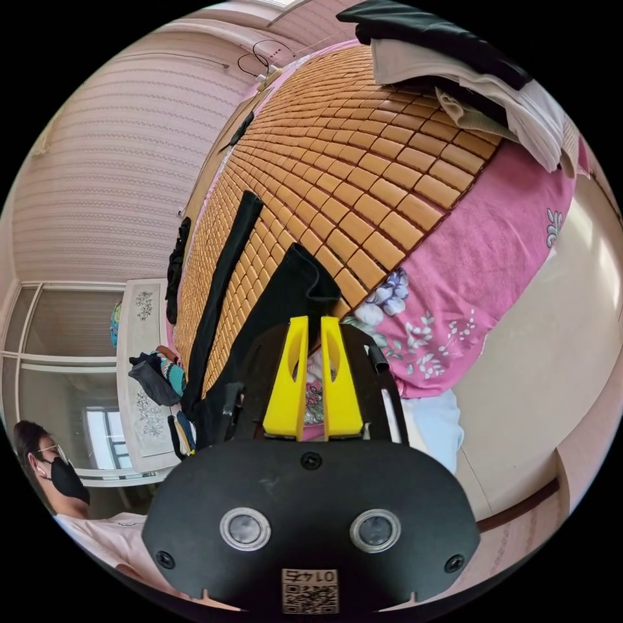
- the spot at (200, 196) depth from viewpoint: 0.744 m
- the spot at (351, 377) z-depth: 0.076 m
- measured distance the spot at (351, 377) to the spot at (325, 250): 0.138 m
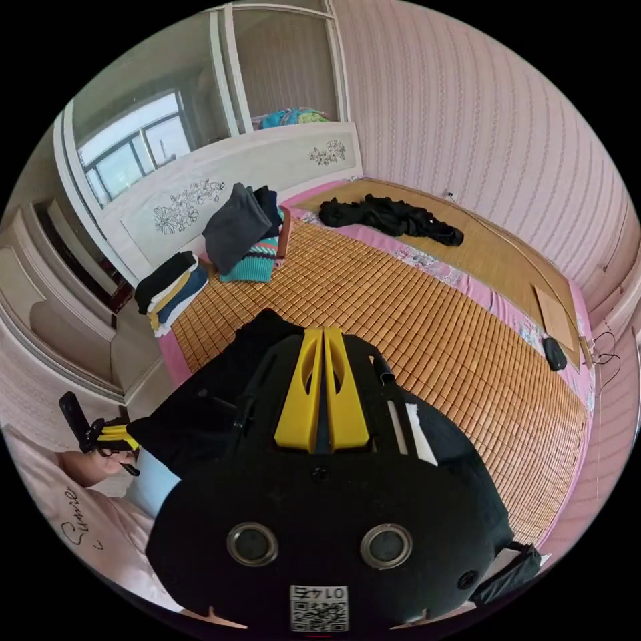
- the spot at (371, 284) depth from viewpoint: 0.577 m
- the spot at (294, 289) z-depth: 0.591 m
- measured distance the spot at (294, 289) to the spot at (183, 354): 0.421 m
